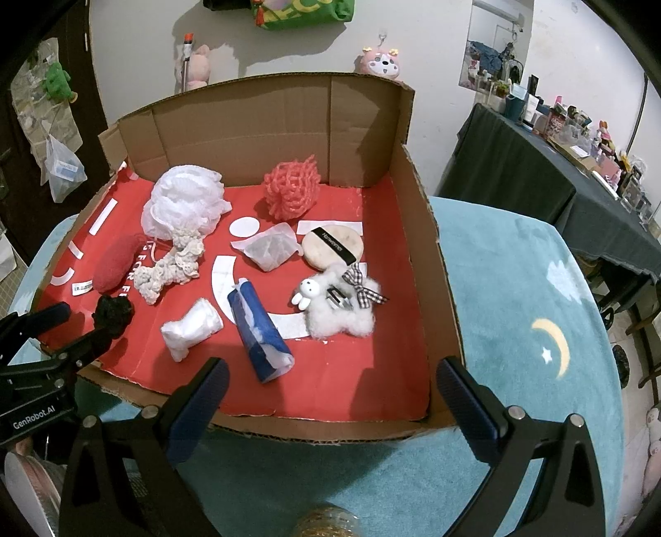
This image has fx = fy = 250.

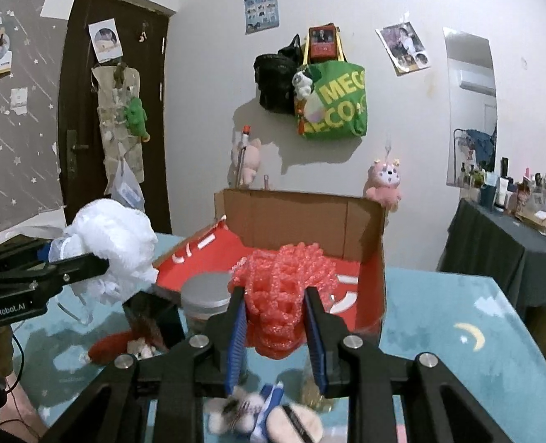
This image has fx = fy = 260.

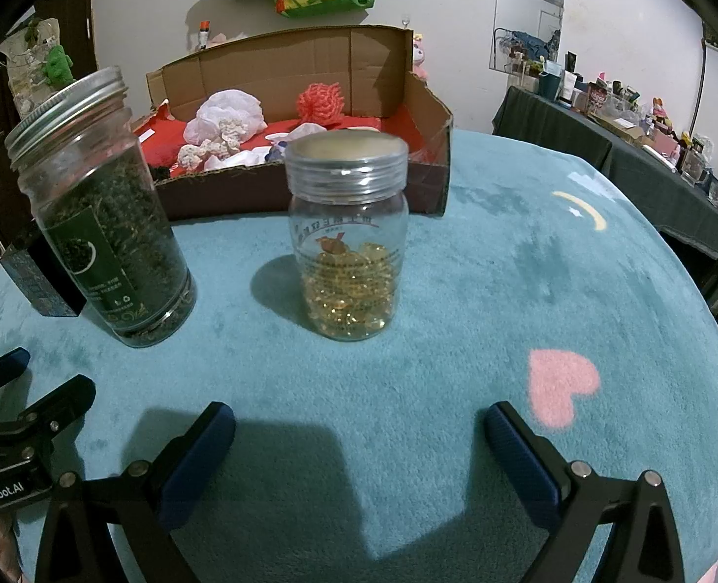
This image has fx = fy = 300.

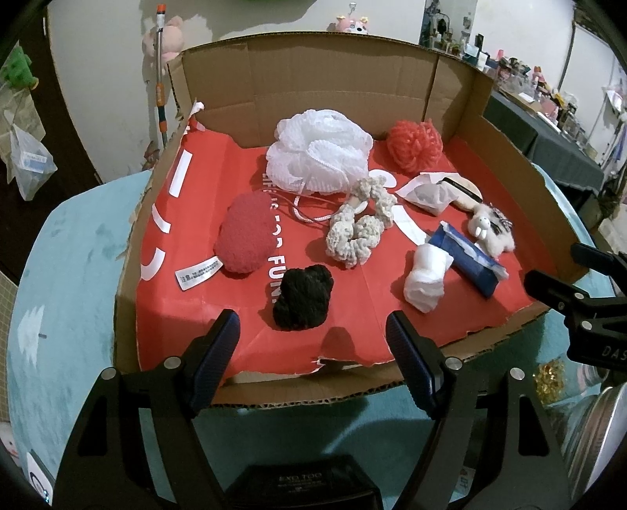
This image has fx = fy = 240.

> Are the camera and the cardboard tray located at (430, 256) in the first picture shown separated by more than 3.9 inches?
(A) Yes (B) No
A
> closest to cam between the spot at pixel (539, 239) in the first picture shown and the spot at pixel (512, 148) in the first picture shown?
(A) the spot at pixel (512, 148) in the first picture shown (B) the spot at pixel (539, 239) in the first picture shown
B
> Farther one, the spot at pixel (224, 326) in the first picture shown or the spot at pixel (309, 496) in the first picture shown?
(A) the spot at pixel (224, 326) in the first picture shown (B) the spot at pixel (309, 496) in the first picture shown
A
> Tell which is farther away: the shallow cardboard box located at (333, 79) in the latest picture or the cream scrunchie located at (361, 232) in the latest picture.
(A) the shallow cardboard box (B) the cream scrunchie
A
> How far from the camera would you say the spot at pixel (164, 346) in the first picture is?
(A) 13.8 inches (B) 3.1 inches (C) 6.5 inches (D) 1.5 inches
C
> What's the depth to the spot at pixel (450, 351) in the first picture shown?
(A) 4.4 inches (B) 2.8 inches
A
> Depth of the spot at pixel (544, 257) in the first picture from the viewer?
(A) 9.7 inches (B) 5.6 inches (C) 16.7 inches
A
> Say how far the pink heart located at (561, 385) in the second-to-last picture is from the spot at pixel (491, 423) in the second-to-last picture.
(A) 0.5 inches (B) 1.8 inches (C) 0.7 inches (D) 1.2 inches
B
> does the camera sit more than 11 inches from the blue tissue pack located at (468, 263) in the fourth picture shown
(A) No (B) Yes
A
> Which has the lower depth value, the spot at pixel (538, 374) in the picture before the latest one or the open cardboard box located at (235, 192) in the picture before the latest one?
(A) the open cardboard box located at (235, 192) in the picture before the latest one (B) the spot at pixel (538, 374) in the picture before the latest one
B
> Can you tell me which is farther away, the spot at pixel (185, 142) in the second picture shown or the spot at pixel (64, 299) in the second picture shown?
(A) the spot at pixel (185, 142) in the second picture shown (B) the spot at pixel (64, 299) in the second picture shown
A
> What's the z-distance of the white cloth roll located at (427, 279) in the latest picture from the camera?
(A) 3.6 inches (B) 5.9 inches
B
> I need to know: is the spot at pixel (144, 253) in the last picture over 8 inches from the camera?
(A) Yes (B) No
B
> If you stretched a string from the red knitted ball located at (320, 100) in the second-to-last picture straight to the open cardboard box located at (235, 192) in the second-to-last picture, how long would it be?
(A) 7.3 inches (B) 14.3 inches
A
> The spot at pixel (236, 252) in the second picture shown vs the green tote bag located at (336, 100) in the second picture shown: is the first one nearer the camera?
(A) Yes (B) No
A
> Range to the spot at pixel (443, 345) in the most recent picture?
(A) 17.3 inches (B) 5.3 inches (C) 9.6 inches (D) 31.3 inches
B
